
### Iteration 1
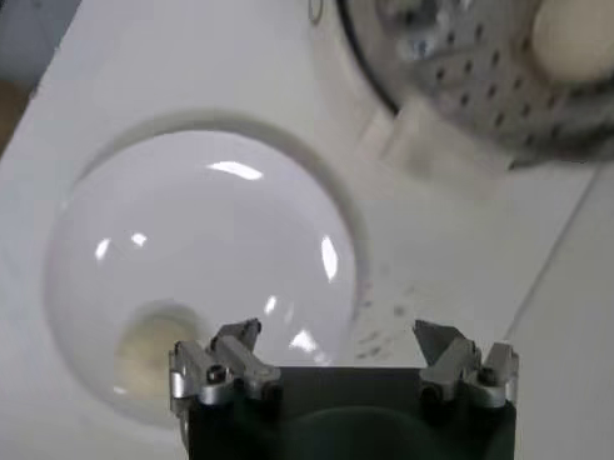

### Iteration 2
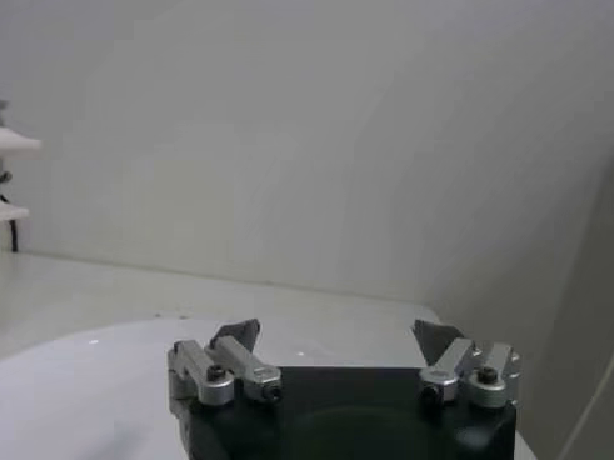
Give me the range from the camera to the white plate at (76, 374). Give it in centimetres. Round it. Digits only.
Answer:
34
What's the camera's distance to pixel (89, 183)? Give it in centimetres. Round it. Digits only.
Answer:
62
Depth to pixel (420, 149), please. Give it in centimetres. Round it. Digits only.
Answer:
59
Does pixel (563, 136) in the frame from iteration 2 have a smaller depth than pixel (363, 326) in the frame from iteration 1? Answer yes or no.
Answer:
no
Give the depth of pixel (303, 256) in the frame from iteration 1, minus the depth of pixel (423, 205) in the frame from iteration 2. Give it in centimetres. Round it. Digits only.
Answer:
-15
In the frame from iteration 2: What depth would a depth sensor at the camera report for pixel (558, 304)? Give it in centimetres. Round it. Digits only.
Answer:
63
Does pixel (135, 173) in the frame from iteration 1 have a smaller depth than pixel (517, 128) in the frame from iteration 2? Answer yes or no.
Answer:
yes
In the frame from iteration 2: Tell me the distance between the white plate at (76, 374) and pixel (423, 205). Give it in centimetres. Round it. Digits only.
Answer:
47
